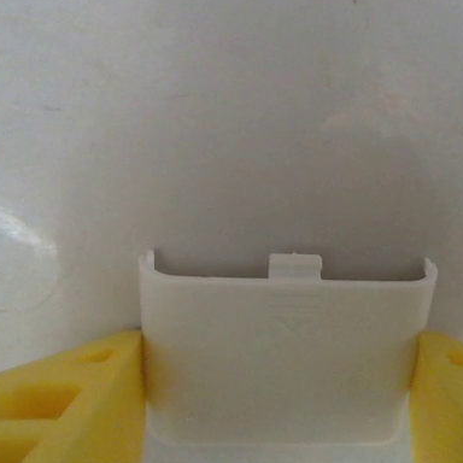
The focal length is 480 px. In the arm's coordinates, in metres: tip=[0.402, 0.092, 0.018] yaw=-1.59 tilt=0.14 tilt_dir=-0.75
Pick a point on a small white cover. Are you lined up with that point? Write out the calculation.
Small white cover: pixel (281, 345)
Where the gripper would land: (279, 356)
Offset right in the image: about 0.000 m
Offset up in the image: about 0.007 m
Image right, in the arm's axes = (cos(yaw), sin(yaw)) = (cos(-1.59), sin(-1.59)) = (-0.019, -1.000)
Image up, in the arm's axes = (-sin(yaw), cos(yaw)) = (1.000, -0.019)
Move = offset right * image right + offset up * image up = 0.000 * (-0.019, -1.000) + 0.007 * (1.000, -0.019) = (0.007, 0.000) m
Goal = tip + move = (0.402, 0.092) + (0.007, 0.000) = (0.409, 0.092) m
Distance to move = sqrt(0.007^2 + 0.000^2) = 0.007 m
Lined up (within 0.02 m)? 0.007 < 0.02, so yes
